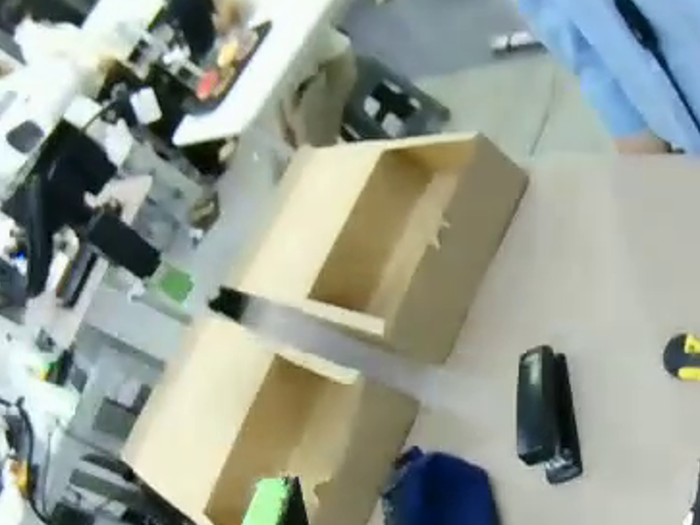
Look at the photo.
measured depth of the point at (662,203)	24 in
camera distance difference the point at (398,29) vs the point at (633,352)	118 in
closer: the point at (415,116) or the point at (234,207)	the point at (415,116)
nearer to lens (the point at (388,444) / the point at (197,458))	the point at (388,444)
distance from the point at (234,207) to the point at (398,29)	53 in
